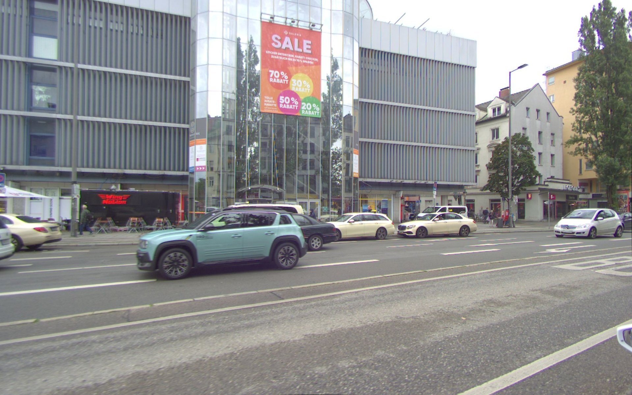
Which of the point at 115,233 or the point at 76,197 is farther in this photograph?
the point at 76,197

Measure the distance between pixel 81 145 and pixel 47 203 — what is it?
5.35 meters

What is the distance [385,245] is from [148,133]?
2390cm

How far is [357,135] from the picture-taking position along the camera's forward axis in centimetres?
3339

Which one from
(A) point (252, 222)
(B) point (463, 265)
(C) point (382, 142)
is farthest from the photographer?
(C) point (382, 142)

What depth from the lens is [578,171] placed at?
52660 millimetres

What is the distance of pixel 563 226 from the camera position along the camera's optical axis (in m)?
18.0

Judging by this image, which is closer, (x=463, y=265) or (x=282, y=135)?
(x=463, y=265)

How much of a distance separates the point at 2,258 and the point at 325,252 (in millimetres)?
8619

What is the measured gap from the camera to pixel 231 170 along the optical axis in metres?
24.2

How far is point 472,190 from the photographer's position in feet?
170

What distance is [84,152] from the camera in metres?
25.8

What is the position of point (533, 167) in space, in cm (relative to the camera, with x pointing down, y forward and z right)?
(-478, 4988, 3313)

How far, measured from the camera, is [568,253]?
9.72 metres

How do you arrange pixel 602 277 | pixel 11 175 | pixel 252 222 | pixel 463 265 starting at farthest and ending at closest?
pixel 11 175 > pixel 252 222 > pixel 463 265 > pixel 602 277

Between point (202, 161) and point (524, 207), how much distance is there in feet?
140

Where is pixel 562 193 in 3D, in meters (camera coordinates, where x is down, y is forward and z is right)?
(-0.98, 48.28, 36.35)

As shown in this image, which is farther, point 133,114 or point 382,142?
point 382,142

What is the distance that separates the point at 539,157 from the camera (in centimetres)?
5067

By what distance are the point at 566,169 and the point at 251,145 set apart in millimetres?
53472

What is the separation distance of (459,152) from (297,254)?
34.0 metres

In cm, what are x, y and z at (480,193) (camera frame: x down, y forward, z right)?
(-93, 5087, 2536)

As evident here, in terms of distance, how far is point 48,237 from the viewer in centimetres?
1309
